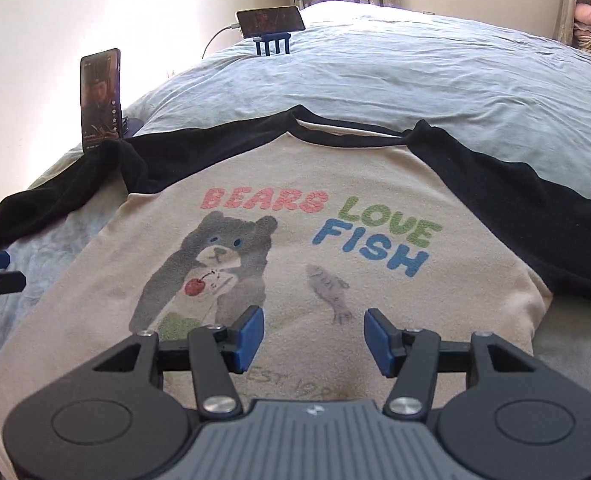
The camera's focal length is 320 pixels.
Say the depth of the cream shirt at pixel (293, 251).
[a] 1713 millimetres
[b] 447 millimetres
[c] 875 millimetres
[d] 228 millimetres
[d] 228 millimetres
How far away from the viewer does the surface at (281, 107) sit?
[a] 398 millimetres
[b] 206 millimetres
[a] 398 millimetres
Find the distance between the surface at (370, 234) and the cream shirt at pixel (293, 251).
[a] 58 millimetres
[b] 120 millimetres
[c] 28 millimetres
[d] 249 millimetres
[a] 58 millimetres
checking depth order, the surface at (390, 1) or the surface at (536, 201) nearer the camera?
[a] the surface at (536, 201)
[b] the surface at (390, 1)
[a] the surface at (536, 201)
How much distance separates the camera from the surface at (168, 40)?
[a] 2488 millimetres
[b] 5119 millimetres
[c] 587 millimetres
[d] 1209 millimetres
[d] 1209 millimetres
Is the surface at (370, 234) less than 100 millimetres out from the lens?
[a] No
[b] Yes
[a] No
When you look at this picture and think about how far things are from the camera, which would you say is nearer, the surface at (441, 427) or the surface at (381, 13)?
[a] the surface at (381, 13)
[b] the surface at (441, 427)
[b] the surface at (441, 427)
distance from the surface at (168, 40) to the surface at (536, 201)?
[a] 1580 millimetres
[b] 963 millimetres
[a] 1580 millimetres
